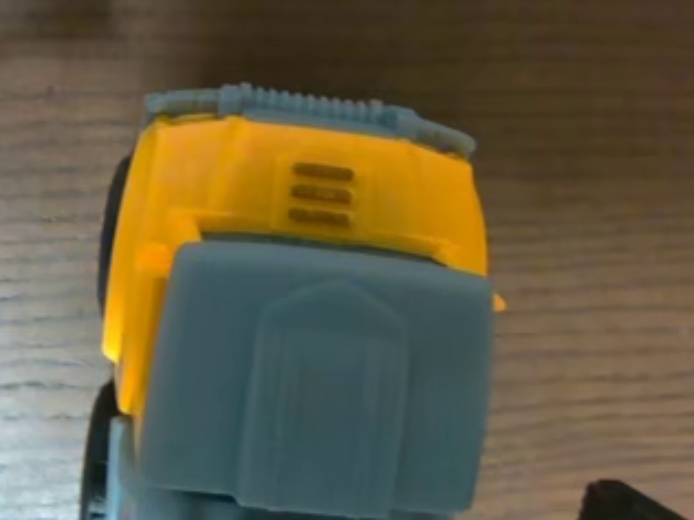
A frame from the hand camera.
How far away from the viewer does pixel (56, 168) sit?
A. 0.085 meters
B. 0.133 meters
B
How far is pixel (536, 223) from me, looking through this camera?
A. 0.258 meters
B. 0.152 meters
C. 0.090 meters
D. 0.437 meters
B
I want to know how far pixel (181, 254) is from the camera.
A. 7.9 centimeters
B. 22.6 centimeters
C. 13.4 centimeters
A
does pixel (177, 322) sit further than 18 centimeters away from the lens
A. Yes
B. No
B
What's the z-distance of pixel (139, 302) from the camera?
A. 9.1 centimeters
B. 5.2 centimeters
A
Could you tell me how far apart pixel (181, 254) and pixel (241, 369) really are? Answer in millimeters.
14 millimeters
